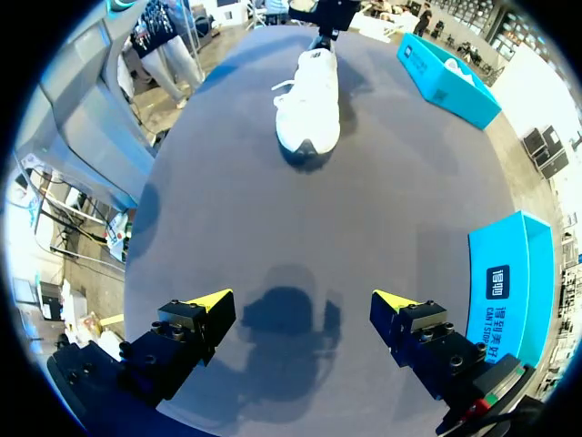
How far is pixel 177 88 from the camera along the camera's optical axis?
1182mm

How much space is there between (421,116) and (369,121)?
177 millimetres

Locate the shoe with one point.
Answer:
[308, 109]

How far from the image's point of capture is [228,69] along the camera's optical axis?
39.0cm

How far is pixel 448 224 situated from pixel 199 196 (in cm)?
43.7

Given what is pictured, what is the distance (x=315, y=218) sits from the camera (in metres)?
0.271

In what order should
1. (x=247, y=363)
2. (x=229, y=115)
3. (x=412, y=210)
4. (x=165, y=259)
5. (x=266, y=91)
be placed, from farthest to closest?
(x=266, y=91)
(x=229, y=115)
(x=412, y=210)
(x=165, y=259)
(x=247, y=363)

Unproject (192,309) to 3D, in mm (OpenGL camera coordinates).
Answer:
(-50, -38, -68)

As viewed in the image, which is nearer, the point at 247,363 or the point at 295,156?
the point at 247,363

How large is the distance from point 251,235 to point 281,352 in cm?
16.9

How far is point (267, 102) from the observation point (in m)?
0.340

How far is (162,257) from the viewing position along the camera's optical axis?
23.9 cm

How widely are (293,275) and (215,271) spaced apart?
0.356ft

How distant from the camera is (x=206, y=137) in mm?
307

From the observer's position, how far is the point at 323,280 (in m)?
0.246

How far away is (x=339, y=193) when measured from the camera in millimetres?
284

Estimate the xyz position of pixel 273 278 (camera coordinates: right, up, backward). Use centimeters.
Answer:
(-4.0, -7.2, -24.4)

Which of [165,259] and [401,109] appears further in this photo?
[401,109]
